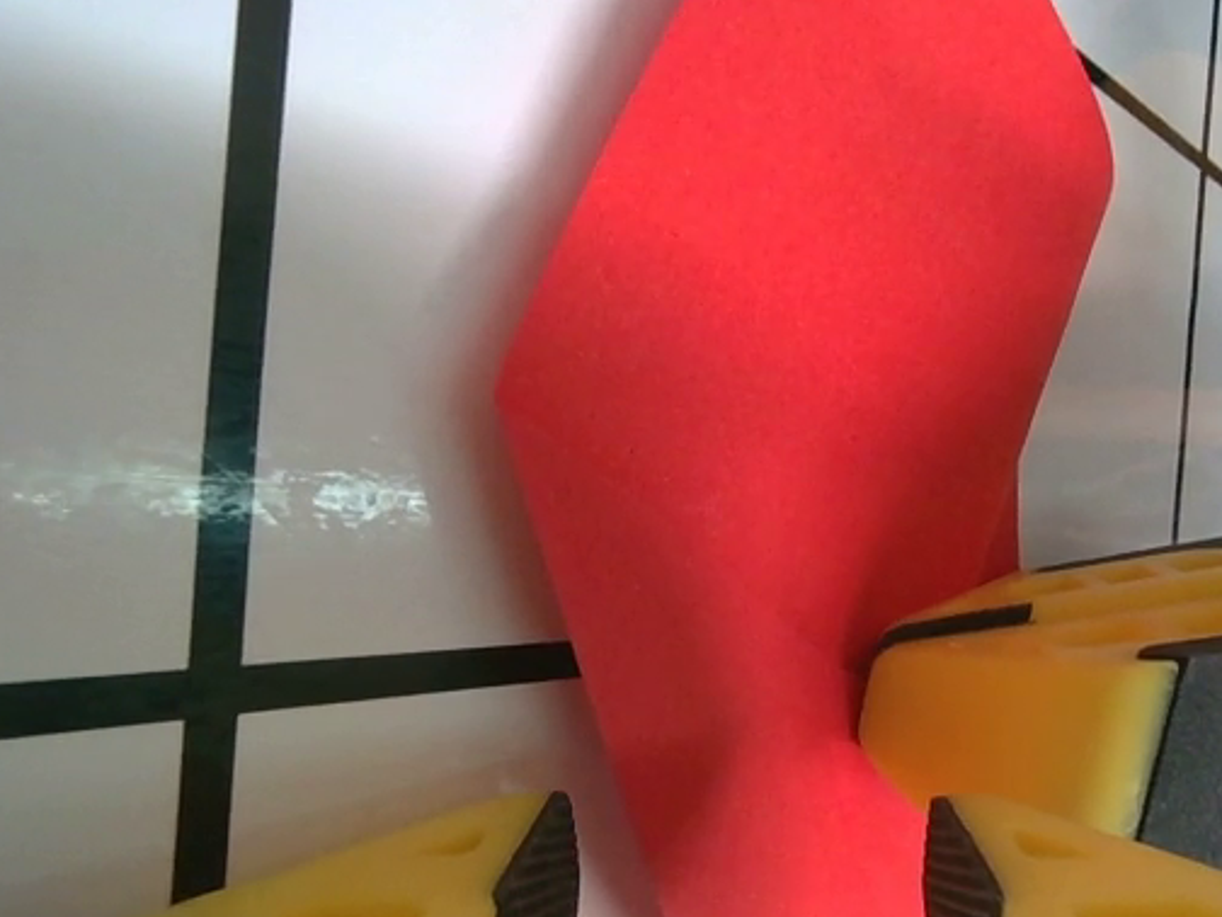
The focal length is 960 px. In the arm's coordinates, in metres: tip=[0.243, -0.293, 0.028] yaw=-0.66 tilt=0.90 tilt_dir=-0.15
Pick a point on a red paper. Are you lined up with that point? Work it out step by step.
Red paper: at (781, 355)
Spot straight below the gripper: (637, 792)
Gap right in the picture ≈ 0.020 m
Gap up in the picture ≈ 0.049 m
Picture right, in the arm's axes = (cos(yaw), sin(yaw)) = (cos(-0.66), sin(-0.66)) = (0.790, -0.613)
Picture up, in the arm's axes = (-sin(yaw), cos(yaw)) = (0.613, 0.790)
Move = gap right × picture right + gap up × picture up = 0.020 × (0.790, -0.613) + 0.049 × (0.613, 0.790) = (0.046, 0.026) m
Target = tip + move = (0.243, -0.293) + (0.046, 0.026) = (0.289, -0.267) m
Distance to move = √(0.046² + 0.026²) = 0.053 m
Lined up (within 0.02 m)? 0.053 ≥ 0.02, so no
